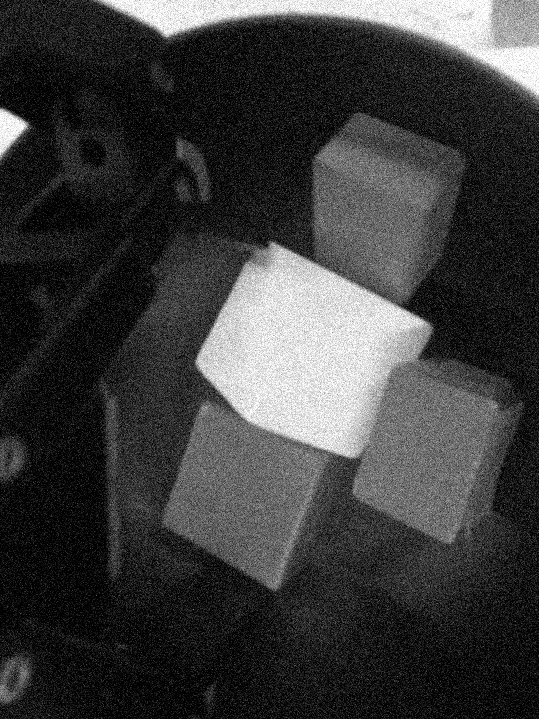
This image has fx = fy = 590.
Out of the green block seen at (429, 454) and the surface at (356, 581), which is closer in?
green block seen at (429, 454)
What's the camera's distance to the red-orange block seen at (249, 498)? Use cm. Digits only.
15.7
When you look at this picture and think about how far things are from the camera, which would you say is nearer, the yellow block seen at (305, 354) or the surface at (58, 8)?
surface at (58, 8)
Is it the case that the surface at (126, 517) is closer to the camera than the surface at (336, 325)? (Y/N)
N.
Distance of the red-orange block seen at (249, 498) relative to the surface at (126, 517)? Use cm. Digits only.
6.1
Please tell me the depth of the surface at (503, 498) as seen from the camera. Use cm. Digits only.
16.1
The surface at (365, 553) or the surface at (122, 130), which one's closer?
surface at (122, 130)
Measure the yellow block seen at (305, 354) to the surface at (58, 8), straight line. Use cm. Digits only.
9.1
